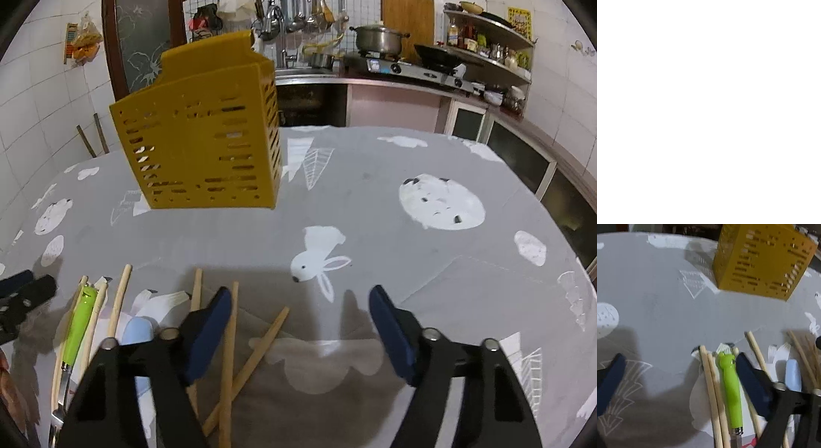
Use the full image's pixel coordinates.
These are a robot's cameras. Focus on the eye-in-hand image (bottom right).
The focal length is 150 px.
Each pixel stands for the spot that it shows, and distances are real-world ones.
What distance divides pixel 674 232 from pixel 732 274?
0.98 meters

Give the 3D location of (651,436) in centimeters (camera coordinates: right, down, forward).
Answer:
(-4.3, 8.8, 10.5)

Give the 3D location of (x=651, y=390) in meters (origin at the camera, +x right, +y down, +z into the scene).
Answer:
(-0.050, 0.052, 0.128)

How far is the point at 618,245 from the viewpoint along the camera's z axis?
0.24 m

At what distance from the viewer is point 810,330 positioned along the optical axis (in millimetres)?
242

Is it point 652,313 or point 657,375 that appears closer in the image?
point 657,375

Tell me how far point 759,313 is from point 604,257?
11.41 inches

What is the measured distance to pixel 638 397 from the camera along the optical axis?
120mm

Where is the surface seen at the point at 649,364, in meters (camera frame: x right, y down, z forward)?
(-0.057, 0.029, 0.140)

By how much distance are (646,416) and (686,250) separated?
29.0 cm

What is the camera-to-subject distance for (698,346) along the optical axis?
168 millimetres

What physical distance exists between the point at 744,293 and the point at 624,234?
0.31m

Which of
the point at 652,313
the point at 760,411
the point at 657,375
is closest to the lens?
the point at 760,411

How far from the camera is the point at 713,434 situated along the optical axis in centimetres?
12.0

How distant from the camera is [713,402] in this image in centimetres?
13.7

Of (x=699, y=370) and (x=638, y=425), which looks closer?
(x=638, y=425)

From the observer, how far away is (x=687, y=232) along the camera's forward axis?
0.90 metres

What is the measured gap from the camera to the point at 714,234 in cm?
94.7

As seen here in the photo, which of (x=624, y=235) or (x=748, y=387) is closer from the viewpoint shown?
(x=748, y=387)

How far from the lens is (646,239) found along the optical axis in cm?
26.3

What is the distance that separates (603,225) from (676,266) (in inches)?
55.14

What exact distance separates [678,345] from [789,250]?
20.8 cm

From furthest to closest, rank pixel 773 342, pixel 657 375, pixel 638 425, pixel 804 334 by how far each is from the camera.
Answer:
pixel 804 334, pixel 773 342, pixel 657 375, pixel 638 425
